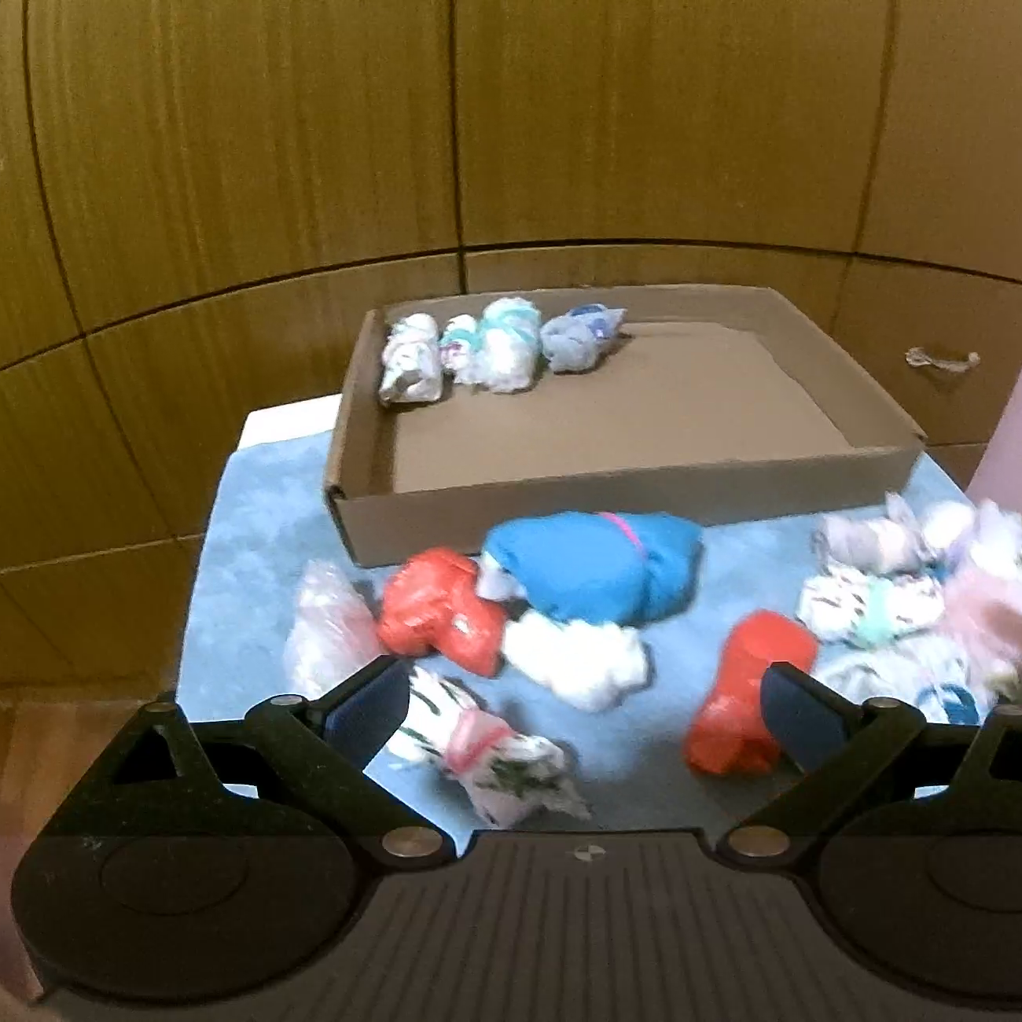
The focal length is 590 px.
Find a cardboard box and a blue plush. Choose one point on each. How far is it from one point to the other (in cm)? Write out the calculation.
Cardboard box: pixel (728, 409), depth: about 36.0 cm
Blue plush: pixel (579, 565), depth: about 20.8 cm
Offset across the image: about 13.0 cm
Depth offset = 36.0 - 20.8 = 15.2 cm
Distance = sqrt(offset across the image^2 + depth offset^2) = sqrt(13.0^2 + 15.2^2) = 20.0 cm
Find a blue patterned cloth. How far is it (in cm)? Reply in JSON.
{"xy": [269, 520], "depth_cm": 28.1}
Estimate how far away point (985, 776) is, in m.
0.064
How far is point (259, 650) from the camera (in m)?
0.225
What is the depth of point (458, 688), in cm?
21.9
